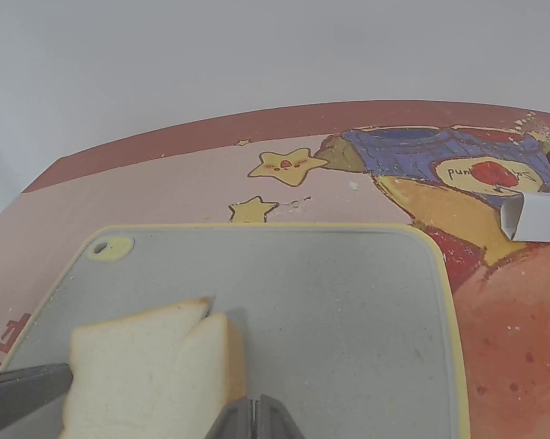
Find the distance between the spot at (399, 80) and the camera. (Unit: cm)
30.9 centimeters
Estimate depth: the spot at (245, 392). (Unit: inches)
3.6 inches
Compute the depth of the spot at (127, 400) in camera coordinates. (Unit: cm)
8.5 centimeters
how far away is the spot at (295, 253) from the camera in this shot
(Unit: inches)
5.9 inches
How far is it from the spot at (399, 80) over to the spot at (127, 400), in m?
0.390 meters
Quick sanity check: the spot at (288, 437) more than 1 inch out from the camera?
yes
